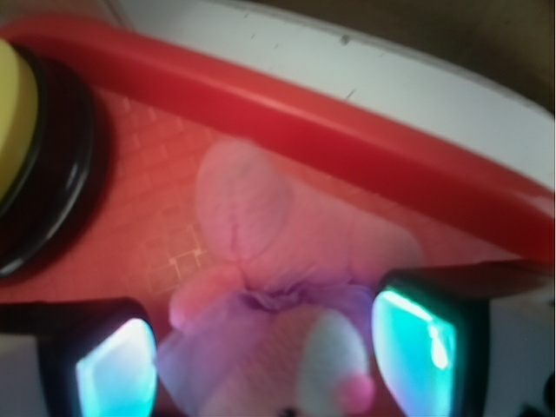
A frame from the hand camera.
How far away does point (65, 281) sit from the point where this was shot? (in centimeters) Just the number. 8.9
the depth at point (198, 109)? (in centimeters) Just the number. 9.3
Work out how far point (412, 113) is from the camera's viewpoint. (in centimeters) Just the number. 10.1
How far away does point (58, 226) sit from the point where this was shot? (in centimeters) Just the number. 8.0
